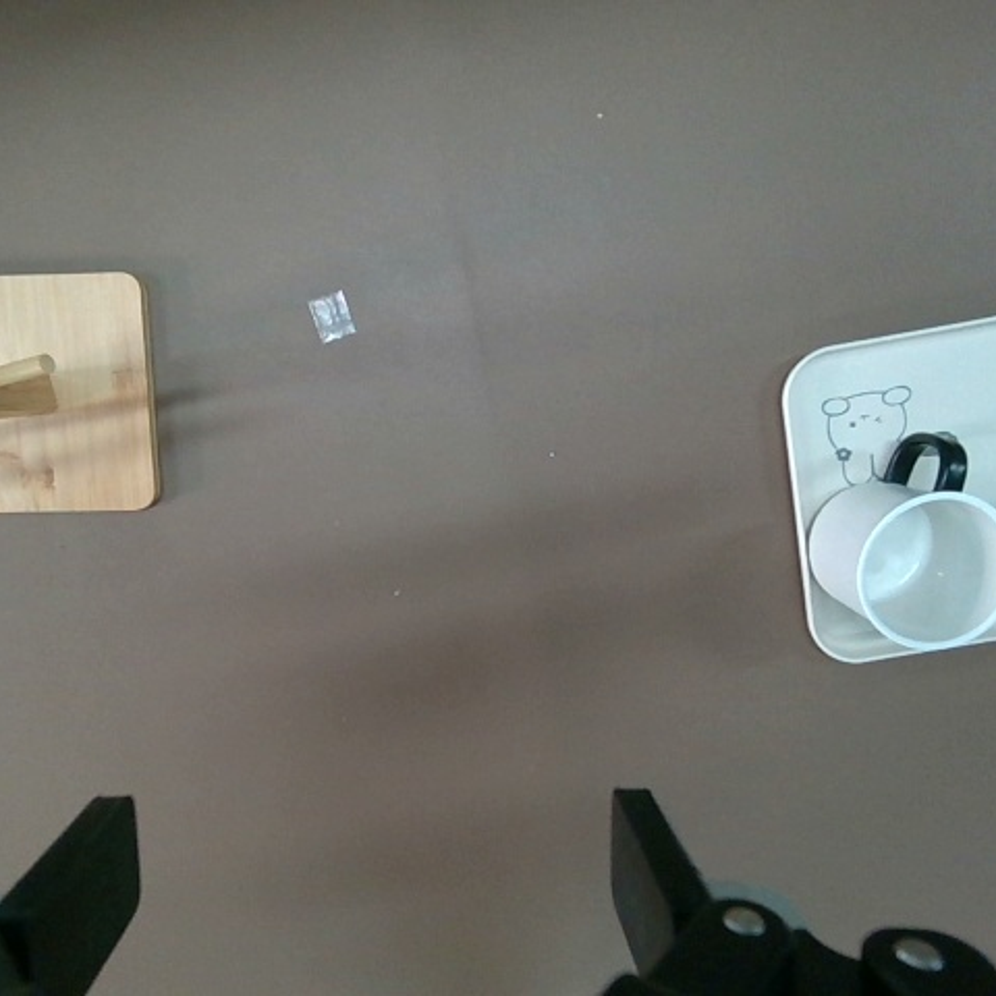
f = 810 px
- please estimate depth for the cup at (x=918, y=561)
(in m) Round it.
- Looks like 0.55 metres.
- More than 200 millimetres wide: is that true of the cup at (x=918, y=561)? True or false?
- False.
